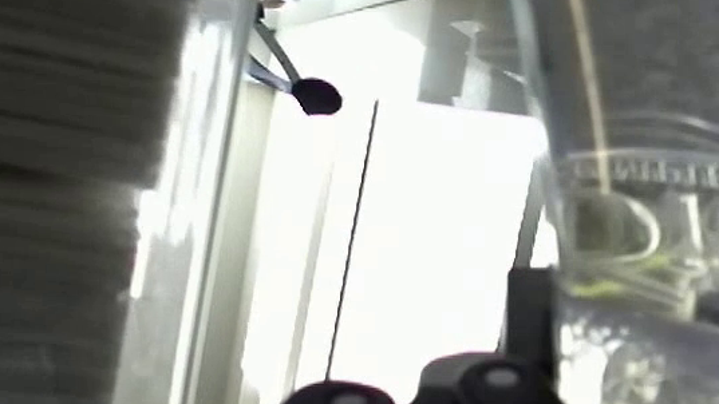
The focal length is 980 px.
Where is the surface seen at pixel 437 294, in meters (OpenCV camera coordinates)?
(0.098, 0.116, 1.220)

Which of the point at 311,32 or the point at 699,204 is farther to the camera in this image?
the point at 311,32

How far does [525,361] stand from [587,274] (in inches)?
0.88

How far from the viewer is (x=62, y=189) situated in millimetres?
155

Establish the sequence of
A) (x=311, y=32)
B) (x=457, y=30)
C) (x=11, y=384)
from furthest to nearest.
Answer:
(x=311, y=32) > (x=457, y=30) > (x=11, y=384)

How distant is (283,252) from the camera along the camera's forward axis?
1909 millimetres

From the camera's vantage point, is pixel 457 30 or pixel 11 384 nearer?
pixel 11 384

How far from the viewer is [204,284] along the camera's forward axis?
0.159 meters

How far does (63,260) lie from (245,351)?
1.892 m

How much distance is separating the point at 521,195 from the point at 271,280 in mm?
1060

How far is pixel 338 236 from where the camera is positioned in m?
1.699

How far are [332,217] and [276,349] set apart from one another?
31.1 centimetres

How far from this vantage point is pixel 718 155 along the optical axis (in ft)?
0.424

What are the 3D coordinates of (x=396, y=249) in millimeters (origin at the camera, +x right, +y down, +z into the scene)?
(56, 68, 1419)

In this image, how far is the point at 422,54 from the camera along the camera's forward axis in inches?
37.12

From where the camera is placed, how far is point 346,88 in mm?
1274

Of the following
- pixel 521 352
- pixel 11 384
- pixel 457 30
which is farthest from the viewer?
pixel 457 30

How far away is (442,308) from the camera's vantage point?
3.947ft

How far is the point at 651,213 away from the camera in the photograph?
0.442 ft

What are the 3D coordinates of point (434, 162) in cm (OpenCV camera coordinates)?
(9.9, -5.2, 128.3)

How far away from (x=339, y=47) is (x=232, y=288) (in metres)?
0.796

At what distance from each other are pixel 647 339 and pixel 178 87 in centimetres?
8.1
